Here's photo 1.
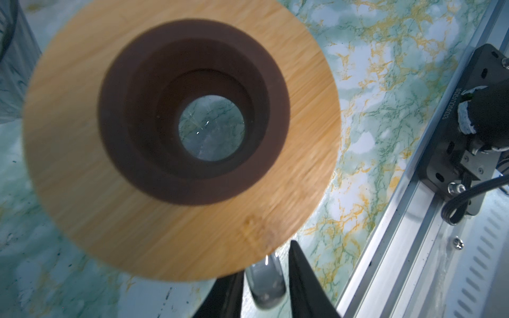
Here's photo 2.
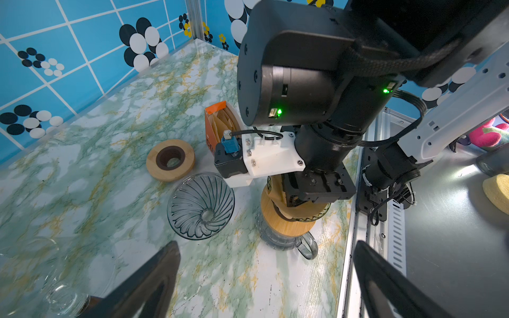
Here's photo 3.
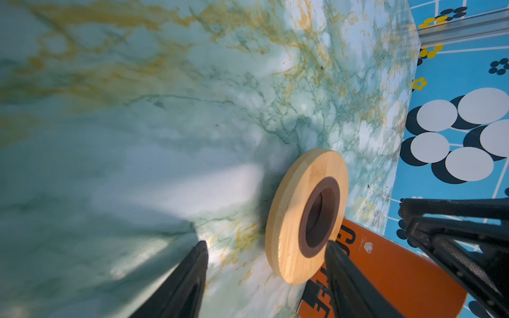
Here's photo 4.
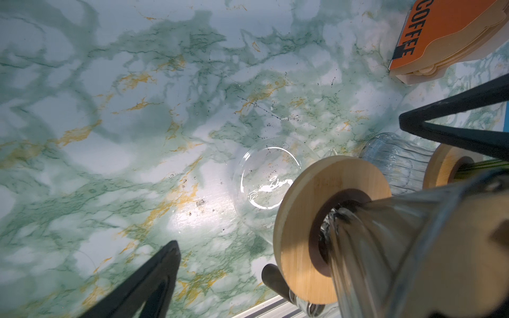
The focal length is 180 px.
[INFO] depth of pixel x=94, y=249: 0.176 m
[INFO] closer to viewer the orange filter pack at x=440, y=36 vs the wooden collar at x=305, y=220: the wooden collar
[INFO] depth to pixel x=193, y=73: 0.188 m
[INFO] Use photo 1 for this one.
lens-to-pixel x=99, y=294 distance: 0.134 m
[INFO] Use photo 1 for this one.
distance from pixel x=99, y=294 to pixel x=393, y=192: 0.267 m
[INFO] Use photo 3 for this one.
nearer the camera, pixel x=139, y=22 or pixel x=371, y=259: pixel x=139, y=22
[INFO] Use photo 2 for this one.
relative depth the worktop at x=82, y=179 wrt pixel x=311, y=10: 0.273 m
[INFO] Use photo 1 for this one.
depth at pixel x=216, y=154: 0.163 m
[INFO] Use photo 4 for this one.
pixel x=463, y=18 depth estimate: 0.219 m
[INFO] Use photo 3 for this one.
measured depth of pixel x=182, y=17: 0.076 m
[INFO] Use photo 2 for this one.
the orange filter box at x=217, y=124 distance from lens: 0.378 m
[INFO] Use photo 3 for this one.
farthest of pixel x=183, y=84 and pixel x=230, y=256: pixel x=230, y=256
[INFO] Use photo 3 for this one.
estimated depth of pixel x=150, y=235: 0.081 m
